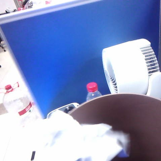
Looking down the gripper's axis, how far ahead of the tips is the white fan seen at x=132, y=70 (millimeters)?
approximately 333 mm

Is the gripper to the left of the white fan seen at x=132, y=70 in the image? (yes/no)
yes

